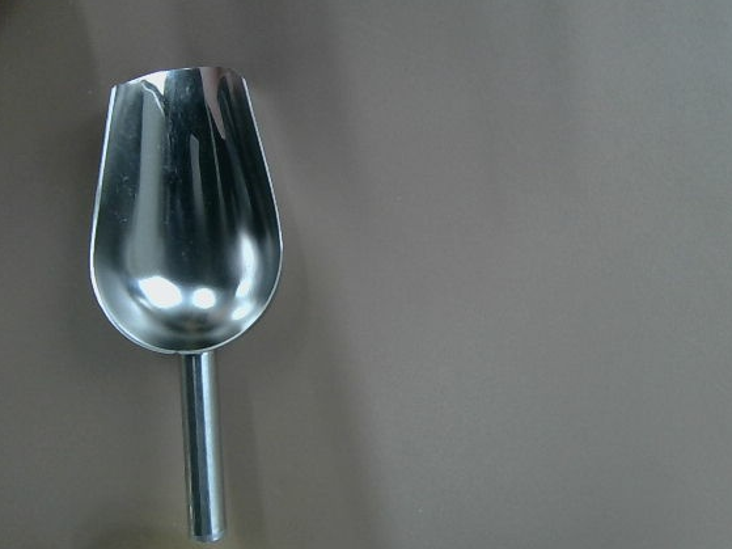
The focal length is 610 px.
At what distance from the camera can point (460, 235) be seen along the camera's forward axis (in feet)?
1.066

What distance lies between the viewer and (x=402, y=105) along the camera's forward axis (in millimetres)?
317

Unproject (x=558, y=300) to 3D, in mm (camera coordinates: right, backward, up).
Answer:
(104, -326, -14)

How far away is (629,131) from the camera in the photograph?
12.20 inches

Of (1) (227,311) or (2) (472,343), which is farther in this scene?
(2) (472,343)

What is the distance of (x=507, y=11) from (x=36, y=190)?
0.273 meters

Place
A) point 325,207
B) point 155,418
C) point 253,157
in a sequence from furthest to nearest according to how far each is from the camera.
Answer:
1. point 155,418
2. point 325,207
3. point 253,157

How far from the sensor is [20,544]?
0.376m

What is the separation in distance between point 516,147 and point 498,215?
0.036 metres

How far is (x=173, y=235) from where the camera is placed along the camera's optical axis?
0.311m

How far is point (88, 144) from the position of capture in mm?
335

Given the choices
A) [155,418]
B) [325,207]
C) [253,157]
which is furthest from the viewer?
[155,418]

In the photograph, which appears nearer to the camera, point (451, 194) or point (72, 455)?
point (451, 194)

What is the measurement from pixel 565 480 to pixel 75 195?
0.318 metres

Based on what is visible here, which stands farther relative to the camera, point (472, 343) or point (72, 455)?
point (72, 455)

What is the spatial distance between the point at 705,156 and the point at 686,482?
178 mm

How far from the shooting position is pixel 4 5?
12.89 inches

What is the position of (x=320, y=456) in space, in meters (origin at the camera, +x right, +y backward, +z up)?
(-0.026, -0.350, -0.105)

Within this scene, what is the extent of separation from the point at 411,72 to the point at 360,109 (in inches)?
1.27

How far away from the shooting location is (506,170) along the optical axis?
0.318m

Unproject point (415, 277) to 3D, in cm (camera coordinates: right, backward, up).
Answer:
(2.7, -33.0, -0.1)

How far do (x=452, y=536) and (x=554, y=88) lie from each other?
0.255m

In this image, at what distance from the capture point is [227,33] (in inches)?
12.58
